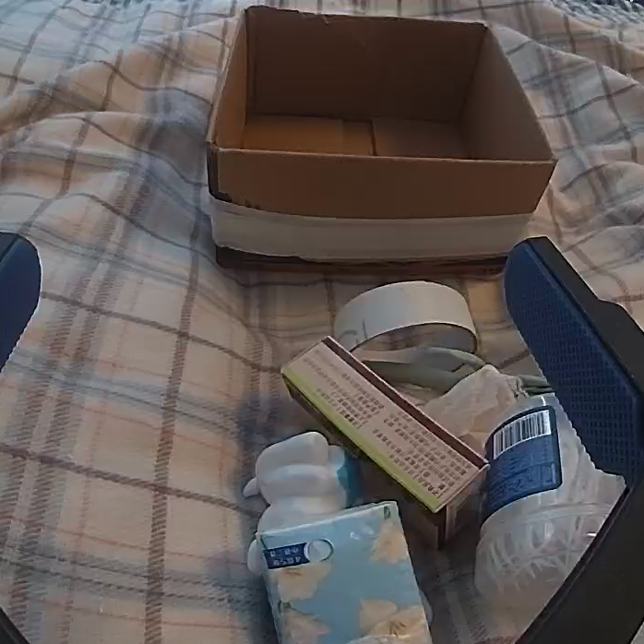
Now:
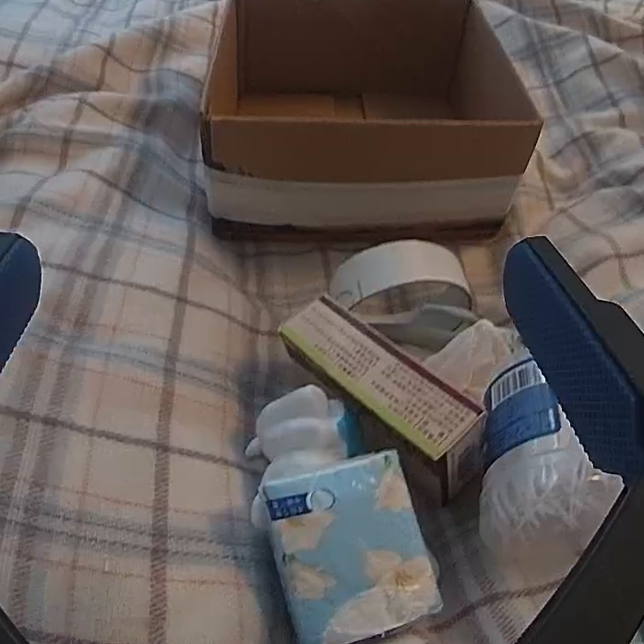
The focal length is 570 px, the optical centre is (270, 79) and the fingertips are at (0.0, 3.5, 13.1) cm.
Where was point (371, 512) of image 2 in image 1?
[368, 563]
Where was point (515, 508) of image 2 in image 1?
[511, 559]
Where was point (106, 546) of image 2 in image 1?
[101, 588]
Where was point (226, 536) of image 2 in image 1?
[222, 579]
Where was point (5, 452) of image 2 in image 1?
[1, 490]
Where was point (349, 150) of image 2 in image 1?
[358, 185]
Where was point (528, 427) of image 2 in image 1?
[529, 480]
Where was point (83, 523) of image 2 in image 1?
[78, 565]
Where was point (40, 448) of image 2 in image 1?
[36, 487]
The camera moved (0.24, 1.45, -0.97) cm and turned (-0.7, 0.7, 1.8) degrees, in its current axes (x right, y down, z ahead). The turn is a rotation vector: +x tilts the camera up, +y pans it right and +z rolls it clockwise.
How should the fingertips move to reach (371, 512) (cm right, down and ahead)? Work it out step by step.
Same point in image 1: (368, 563)
Lens distortion: too large to triangulate
Depth by eye: about 15.9 cm
Right of the camera: about 3.7 cm
Down from the camera: about 15.6 cm
From the fingertips = (right, down, depth) - fingertips = (3.7, 15.6, 15.9) - (0.0, 3.5, 13.1) = (3.7, 12.1, 2.8) cm
Would the fingertips close on that exact spot? no
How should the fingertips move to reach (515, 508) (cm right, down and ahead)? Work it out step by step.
Same point in image 1: (511, 559)
Lens distortion: too large to triangulate
Depth by eye: about 15.7 cm
Right of the camera: about 9.4 cm
Down from the camera: about 16.5 cm
From the fingertips = (right, down, depth) - fingertips = (9.4, 16.5, 15.7) - (0.0, 3.5, 13.1) = (9.4, 13.0, 2.6) cm
Would the fingertips close on that exact spot? no
